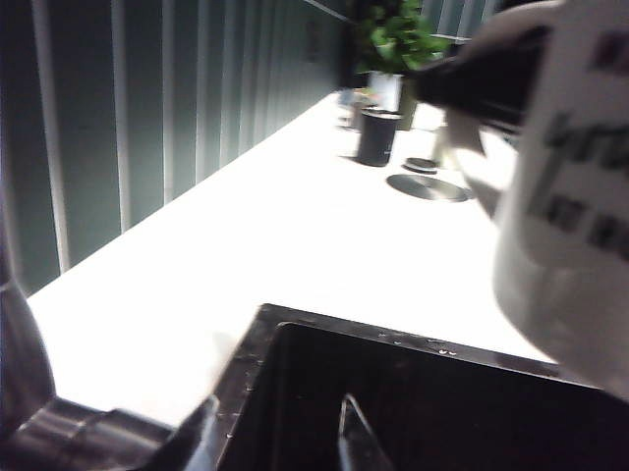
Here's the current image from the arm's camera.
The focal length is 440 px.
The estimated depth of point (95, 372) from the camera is 0.32 meters.
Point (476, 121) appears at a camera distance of 0.18 meters.
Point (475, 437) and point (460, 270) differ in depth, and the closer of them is point (475, 437).
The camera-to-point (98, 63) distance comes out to 0.31 meters.
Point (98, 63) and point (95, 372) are 0.22 meters apart.
